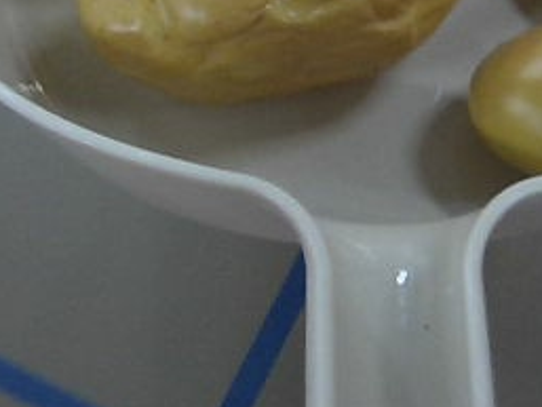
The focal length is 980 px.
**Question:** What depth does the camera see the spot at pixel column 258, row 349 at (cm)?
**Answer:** About 33.9 centimeters from the camera.

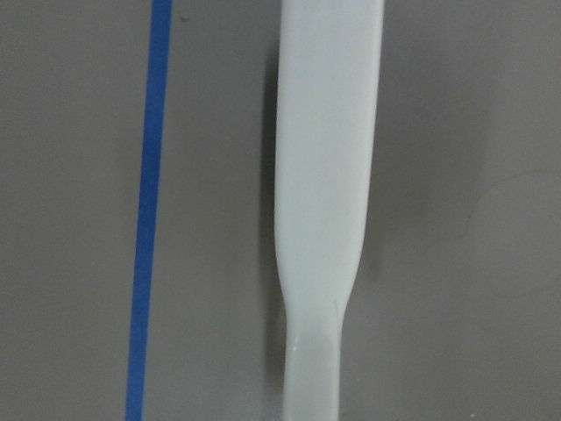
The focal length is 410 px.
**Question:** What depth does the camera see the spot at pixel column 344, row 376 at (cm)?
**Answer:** About 24.4 centimeters from the camera.

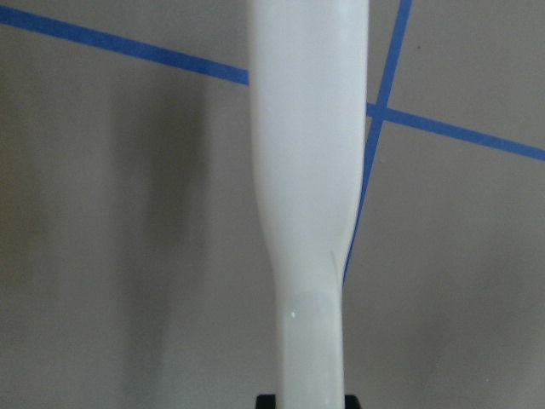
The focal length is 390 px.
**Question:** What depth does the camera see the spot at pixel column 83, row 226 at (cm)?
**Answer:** About 26.7 centimeters from the camera.

